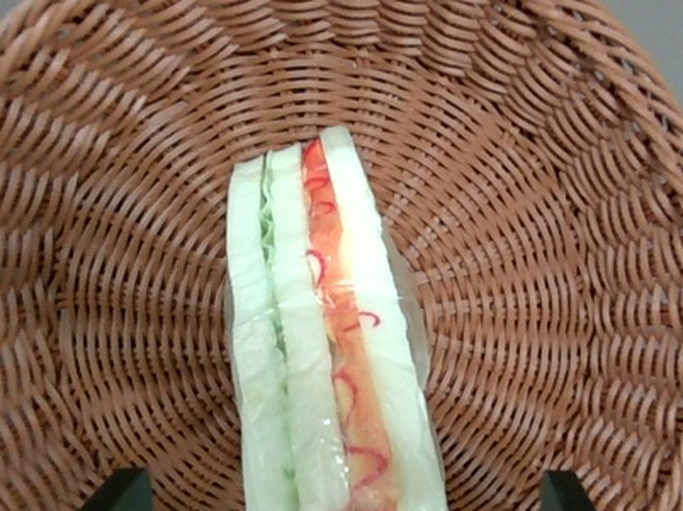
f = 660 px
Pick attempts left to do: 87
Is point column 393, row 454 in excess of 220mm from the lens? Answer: no
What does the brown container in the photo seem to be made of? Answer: Woven wicker or wicker-like strands
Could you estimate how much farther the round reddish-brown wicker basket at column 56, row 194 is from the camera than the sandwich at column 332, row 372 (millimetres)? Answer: Just about 86mm.
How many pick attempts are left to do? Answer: There are 87 pick attempts left to do.
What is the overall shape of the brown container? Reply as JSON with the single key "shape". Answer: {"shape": "round"}
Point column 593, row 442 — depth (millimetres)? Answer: Its depth is about 255mm.
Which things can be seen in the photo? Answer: A layered sandwich in clear wrapping, a brown woven basket and two dark gripper tips are in view.
